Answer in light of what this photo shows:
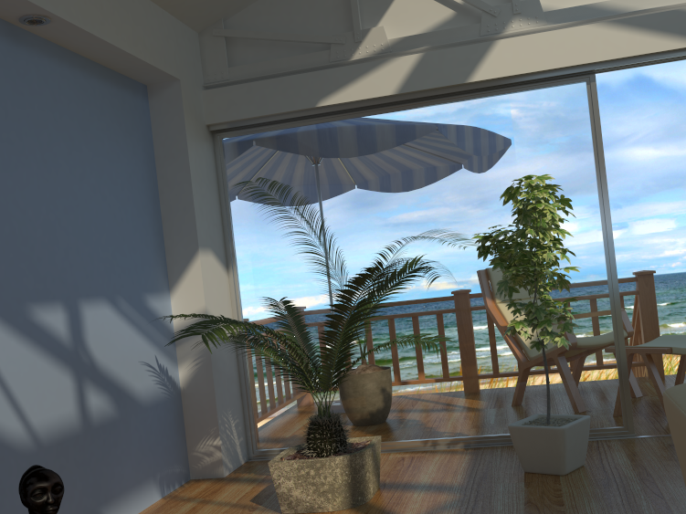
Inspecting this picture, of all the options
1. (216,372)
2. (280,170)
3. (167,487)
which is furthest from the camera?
(280,170)

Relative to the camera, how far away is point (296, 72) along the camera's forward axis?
15.5 ft

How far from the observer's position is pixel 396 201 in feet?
15.2

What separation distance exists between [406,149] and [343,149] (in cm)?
36

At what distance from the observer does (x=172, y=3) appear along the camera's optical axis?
4.35m

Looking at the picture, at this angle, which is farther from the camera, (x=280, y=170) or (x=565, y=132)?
(x=280, y=170)

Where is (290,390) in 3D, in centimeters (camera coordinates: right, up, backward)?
(-31, -79, -477)

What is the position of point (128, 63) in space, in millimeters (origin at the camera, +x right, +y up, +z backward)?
(-1071, 965, -4072)

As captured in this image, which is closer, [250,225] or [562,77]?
[562,77]

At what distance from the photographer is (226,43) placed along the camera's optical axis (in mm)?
4844

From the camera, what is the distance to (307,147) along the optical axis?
4754 mm

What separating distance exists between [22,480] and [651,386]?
4.59m

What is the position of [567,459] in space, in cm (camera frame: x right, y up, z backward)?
(103, -93, -370)

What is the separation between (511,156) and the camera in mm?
4497

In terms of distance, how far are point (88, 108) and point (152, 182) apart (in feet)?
2.20

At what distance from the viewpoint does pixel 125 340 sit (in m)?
3.94

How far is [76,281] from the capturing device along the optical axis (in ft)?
11.7

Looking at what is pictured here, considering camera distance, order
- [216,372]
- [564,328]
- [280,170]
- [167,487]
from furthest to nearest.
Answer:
[280,170], [216,372], [167,487], [564,328]

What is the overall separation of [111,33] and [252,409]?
2277mm

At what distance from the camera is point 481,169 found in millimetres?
4534

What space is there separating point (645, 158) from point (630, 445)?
722 centimetres

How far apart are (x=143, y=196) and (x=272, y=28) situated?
4.23ft
